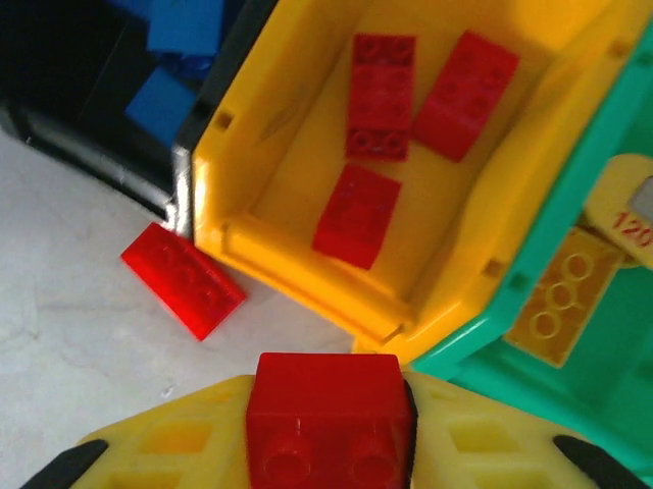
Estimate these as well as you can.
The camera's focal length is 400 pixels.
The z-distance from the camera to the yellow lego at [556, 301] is 194 millimeters.
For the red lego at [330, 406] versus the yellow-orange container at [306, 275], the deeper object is the yellow-orange container.
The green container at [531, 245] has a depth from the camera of 141 millimeters.
